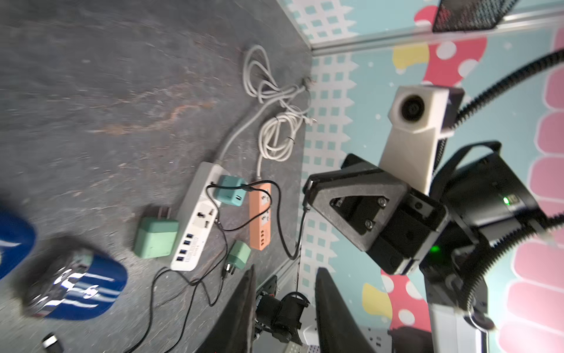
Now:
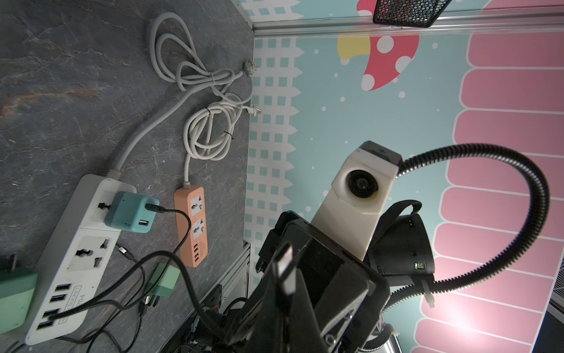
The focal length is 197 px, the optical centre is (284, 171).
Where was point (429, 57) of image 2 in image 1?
[501, 58]
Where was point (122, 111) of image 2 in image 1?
[224, 118]
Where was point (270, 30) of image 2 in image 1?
[326, 49]
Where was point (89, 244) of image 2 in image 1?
[204, 210]
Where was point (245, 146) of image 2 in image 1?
[300, 153]
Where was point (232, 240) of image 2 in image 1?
[287, 237]
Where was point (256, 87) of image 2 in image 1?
[312, 100]
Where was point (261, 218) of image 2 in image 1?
[313, 221]
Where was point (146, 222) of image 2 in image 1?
[240, 198]
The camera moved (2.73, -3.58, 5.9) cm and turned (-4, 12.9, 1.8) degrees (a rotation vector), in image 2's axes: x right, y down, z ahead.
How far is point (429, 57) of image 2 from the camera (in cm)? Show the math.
Match in image 1: (501, 58)
Lens distortion: small, but non-square pixels can throw off triangulation
Depth by eye ≈ 57.2 cm
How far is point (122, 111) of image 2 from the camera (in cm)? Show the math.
Match in image 1: (224, 118)
Lens distortion: small
Without the rotation = (224, 118) rotated by (4, -12.9, -1.8) degrees = (167, 99)
Shift in x = 167 − 122 = 45 px
Pixels from centre = 167 − 284 = -117 px
Depth = (focal length × move right − pixels from centre × move ahead) / shift = (197 × 2.73 − (-117) × 5.9) / 45 = (537.81 − (-690.3)) / 45 = 1228.11 / 45 = 27.3 cm
